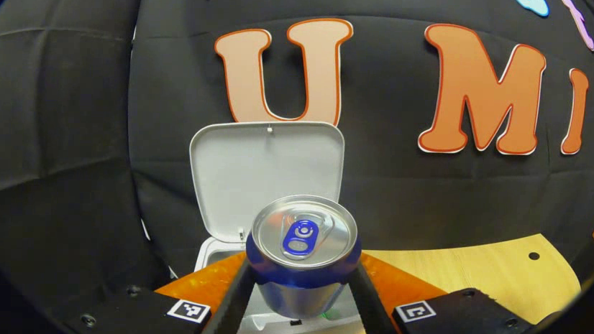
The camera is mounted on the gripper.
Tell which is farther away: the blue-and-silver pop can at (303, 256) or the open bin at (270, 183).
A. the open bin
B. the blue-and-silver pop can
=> A. the open bin
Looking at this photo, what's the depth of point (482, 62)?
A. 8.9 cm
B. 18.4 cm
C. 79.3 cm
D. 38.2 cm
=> D. 38.2 cm
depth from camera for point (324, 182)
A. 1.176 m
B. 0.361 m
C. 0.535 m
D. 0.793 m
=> B. 0.361 m
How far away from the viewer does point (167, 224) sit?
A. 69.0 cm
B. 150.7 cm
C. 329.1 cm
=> A. 69.0 cm
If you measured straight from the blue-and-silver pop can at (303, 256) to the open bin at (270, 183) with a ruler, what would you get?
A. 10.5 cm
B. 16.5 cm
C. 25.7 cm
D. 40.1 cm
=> C. 25.7 cm
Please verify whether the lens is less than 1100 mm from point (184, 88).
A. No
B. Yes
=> B. Yes
